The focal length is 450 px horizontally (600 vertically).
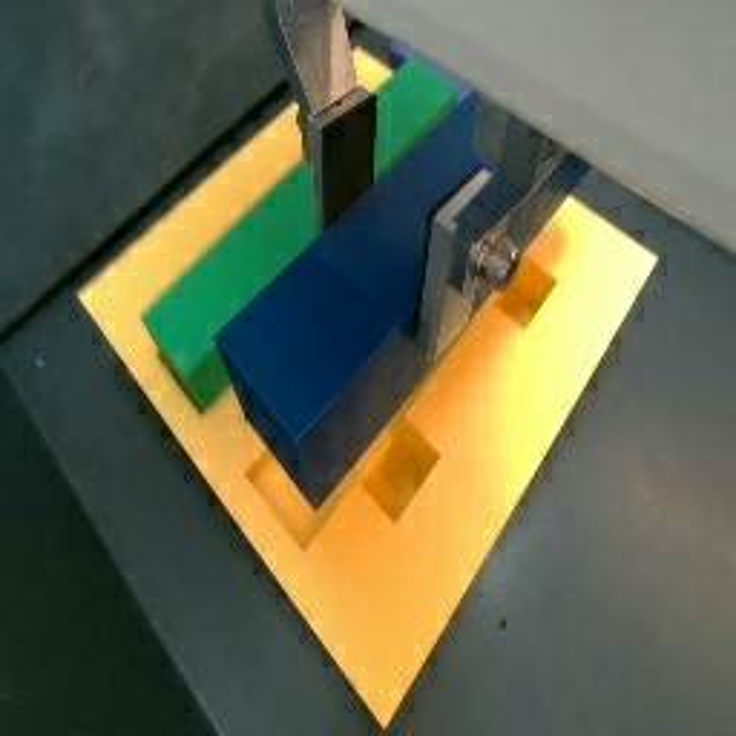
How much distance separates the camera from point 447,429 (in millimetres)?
213

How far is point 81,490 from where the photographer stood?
0.264 m

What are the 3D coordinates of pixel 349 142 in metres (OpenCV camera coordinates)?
(-0.003, -0.052, 0.136)

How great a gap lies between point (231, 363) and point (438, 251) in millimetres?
62

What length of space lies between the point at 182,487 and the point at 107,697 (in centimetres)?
9.4

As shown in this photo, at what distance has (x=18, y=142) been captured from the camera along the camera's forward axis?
0.981 ft

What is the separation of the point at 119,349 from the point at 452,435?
0.578ft

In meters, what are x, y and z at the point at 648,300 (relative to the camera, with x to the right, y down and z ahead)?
(0.195, -0.036, 0.300)

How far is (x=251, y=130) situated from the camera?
382mm

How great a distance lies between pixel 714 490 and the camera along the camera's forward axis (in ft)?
0.819

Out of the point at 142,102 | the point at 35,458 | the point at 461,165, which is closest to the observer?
the point at 461,165

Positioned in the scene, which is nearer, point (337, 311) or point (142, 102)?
point (337, 311)

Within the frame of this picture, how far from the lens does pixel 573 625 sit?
0.744ft

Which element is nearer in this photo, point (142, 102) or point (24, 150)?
point (24, 150)

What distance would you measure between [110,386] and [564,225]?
11.44 inches

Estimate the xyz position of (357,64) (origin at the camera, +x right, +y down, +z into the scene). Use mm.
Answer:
(-1, -165, 321)

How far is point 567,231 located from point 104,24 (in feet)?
1.091

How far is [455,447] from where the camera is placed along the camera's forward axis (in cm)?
20.9

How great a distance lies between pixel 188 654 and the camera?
22.8 centimetres

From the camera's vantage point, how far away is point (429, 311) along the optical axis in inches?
4.71

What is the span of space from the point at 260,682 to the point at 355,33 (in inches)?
16.52

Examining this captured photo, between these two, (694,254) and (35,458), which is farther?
(694,254)

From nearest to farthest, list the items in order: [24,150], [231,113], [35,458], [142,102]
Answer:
[35,458] < [24,150] < [142,102] < [231,113]
